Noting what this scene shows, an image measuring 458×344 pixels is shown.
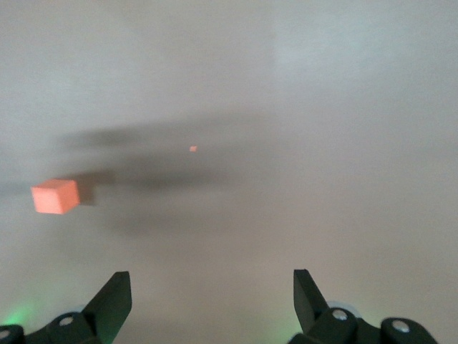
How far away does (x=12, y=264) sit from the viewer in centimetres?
77.1

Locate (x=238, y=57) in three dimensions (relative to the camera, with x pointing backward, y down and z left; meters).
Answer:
(-0.518, -0.216, -0.013)

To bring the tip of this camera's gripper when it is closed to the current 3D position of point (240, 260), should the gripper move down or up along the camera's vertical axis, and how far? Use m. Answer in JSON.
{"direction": "down", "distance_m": 0.146}

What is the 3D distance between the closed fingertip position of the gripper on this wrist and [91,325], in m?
0.070

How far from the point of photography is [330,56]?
1.622 ft

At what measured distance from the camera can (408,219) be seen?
1.863 ft

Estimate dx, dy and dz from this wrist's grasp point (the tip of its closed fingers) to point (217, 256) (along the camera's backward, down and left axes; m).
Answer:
(-0.500, 0.139, 0.022)

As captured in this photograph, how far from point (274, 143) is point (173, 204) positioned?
0.268m

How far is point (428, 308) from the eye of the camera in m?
0.626

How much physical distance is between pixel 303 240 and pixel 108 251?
48.7 cm

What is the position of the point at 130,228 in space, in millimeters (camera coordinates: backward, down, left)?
(-676, 137, 245)

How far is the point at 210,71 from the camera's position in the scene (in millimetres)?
533

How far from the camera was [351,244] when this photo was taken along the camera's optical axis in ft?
1.981

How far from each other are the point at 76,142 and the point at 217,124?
0.328 meters

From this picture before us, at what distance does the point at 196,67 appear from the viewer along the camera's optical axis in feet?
1.754

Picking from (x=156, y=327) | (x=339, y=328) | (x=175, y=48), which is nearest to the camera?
(x=339, y=328)

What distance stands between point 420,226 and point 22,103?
2.952 ft

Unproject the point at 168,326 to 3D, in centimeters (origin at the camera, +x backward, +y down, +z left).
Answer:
(-76.1, 42.4, 17.4)

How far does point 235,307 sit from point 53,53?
714mm

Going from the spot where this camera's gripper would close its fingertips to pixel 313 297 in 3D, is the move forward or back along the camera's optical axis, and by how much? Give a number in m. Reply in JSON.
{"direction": "back", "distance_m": 0.046}

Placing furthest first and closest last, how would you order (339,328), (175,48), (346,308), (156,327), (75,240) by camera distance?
(156,327), (75,240), (346,308), (175,48), (339,328)

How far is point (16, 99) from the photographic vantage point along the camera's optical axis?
61.0 cm

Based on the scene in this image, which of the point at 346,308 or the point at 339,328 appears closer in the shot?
the point at 339,328

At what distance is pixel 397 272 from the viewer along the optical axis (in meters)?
0.609

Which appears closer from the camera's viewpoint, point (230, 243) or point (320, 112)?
point (320, 112)

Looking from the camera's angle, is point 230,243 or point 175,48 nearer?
point 175,48

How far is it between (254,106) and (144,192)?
0.316 meters
